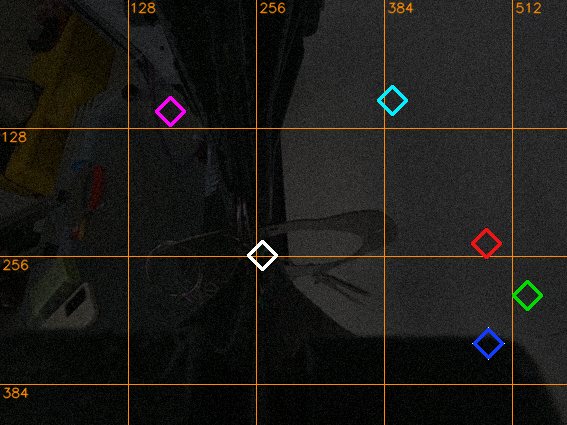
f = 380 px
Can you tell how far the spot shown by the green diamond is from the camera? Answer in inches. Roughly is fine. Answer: The depth is 13 in.
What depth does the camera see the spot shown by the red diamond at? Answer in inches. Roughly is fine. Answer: It's roughly 14 in from the lens.
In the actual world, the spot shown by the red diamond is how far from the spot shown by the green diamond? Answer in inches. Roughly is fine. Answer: It comes to 2 in.
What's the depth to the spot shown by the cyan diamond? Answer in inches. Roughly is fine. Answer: Somewhere near 19 in.
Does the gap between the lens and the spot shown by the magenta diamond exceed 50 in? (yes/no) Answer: No
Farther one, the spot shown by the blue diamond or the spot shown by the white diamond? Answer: The spot shown by the white diamond sits farther back.
